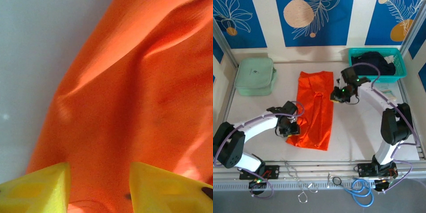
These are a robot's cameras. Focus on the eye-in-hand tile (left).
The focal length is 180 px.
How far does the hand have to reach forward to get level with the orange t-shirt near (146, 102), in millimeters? 23 millimeters
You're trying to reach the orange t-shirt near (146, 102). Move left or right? right
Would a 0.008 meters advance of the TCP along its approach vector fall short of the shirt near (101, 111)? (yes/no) yes
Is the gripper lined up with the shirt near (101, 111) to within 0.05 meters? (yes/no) yes
